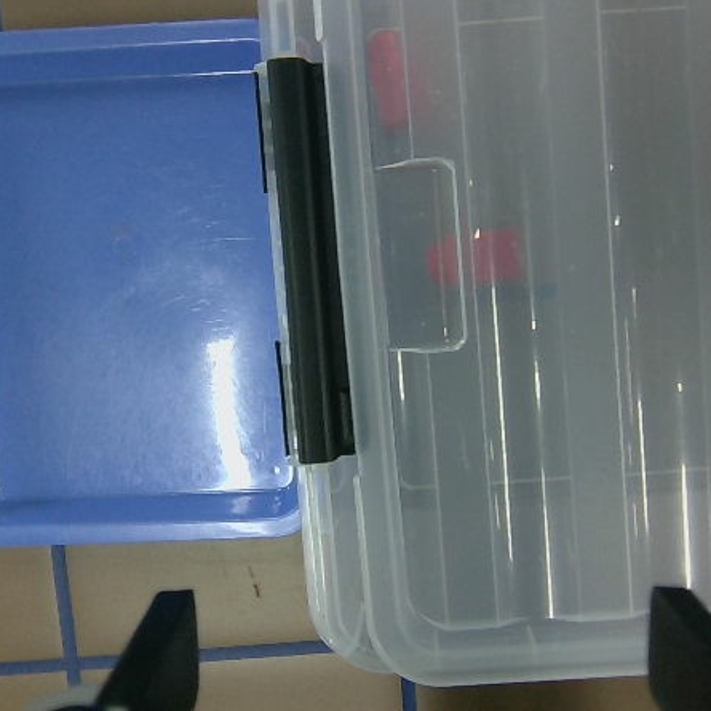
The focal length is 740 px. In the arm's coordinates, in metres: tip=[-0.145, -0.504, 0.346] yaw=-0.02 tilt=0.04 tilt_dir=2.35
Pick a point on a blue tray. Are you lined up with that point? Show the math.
Blue tray: at (87, 200)
Going straight down, the gripper lands at: (402, 374)
Error right in the picture: about -0.211 m
Error up in the picture: about 0.121 m
Picture right, in the arm's axes = (cos(yaw), sin(yaw)) = (cos(-0.02), sin(-0.02)) = (1.000, -0.020)
Picture up, in the arm's axes = (-sin(yaw), cos(yaw)) = (0.020, 1.000)
Move = error right * picture right + error up * picture up = -0.211 * (1.000, -0.020) + 0.121 * (0.020, 1.000) = (-0.209, 0.125) m
Goal = tip + move = (-0.145, -0.504) + (-0.209, 0.125) = (-0.354, -0.379) m
Length of the move = sqrt((-0.209)^2 + 0.125^2) = 0.244 m
Lined up (within 0.02 m)? 0.244 >= 0.02, so no
